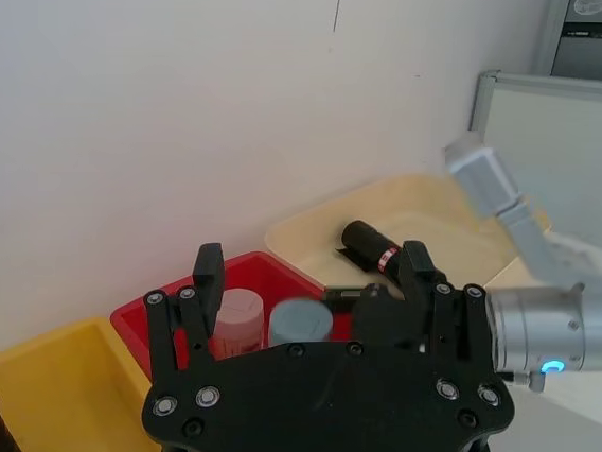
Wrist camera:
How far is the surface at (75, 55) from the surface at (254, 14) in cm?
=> 20.1 cm
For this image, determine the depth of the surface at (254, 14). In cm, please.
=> 47.0 cm
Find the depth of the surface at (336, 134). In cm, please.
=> 63.0 cm
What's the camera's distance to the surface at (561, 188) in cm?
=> 79.2 cm
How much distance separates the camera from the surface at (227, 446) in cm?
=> 10.3 cm
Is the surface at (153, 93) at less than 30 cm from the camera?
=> no
